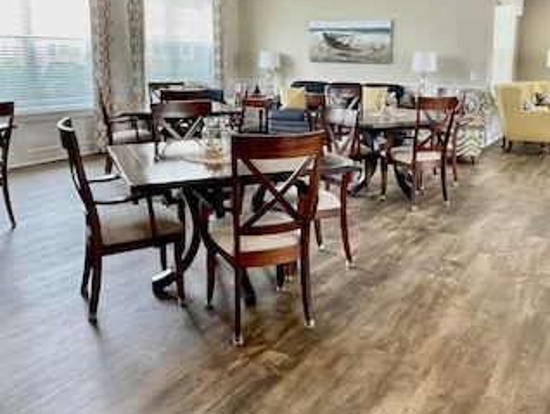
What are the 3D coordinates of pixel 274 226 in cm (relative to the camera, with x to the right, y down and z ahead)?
(0, 8, 273)

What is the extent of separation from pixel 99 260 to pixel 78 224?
1845 mm

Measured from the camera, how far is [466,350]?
103 inches

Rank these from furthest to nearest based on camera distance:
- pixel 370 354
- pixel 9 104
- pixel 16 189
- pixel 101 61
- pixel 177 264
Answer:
pixel 101 61
pixel 16 189
pixel 9 104
pixel 177 264
pixel 370 354

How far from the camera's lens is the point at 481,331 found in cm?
277

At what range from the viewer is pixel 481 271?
3.51m

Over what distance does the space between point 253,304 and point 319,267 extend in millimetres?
631

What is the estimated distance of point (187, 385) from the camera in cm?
244

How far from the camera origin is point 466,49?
786cm

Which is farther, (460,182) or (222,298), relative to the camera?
(460,182)

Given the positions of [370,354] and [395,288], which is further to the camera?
[395,288]

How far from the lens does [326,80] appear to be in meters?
9.22

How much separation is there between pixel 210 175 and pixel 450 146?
3.83m

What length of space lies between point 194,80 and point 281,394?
7.48m

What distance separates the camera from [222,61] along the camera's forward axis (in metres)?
9.38

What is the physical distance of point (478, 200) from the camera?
5.22 metres

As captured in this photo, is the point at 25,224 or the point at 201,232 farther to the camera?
the point at 25,224

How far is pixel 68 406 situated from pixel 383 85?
7.25m

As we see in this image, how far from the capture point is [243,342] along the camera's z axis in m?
2.76

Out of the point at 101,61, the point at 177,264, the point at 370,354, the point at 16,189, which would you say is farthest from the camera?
the point at 101,61

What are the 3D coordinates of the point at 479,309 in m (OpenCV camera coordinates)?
(1.13, 0.55, 3.01)

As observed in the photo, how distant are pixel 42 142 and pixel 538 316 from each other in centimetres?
612

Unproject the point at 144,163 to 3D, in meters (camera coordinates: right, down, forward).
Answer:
(-0.70, -0.25, 3.12)
